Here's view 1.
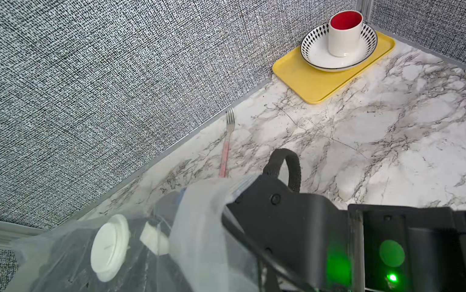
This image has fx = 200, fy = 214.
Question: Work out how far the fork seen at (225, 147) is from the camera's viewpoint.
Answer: 0.548 m

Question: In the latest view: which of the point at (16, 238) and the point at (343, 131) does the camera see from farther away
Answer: The point at (16, 238)

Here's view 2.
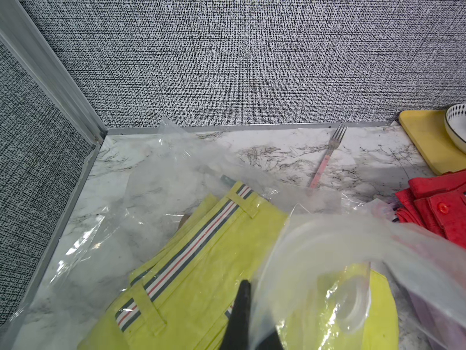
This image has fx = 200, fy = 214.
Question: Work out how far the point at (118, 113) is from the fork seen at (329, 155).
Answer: 0.524 m

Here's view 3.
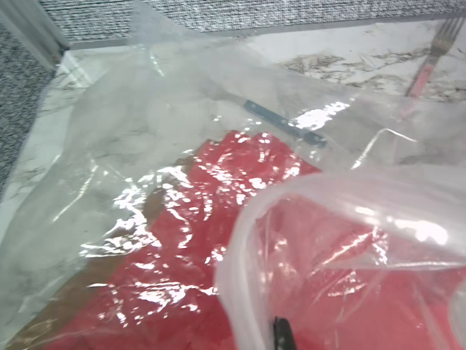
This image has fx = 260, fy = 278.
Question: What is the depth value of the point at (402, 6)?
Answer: 0.386 m

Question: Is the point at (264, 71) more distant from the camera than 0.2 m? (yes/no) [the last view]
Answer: Yes

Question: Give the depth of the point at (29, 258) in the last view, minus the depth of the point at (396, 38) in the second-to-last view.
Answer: -0.088 m

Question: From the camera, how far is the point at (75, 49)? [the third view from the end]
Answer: 0.437 m

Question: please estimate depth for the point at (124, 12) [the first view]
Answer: 0.434 m

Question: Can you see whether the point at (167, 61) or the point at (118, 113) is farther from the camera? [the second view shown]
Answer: The point at (118, 113)

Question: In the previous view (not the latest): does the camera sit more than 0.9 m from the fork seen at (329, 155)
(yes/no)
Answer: No

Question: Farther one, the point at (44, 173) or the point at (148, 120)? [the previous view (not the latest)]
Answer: The point at (148, 120)

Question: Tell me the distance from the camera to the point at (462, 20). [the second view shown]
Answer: 0.366 m

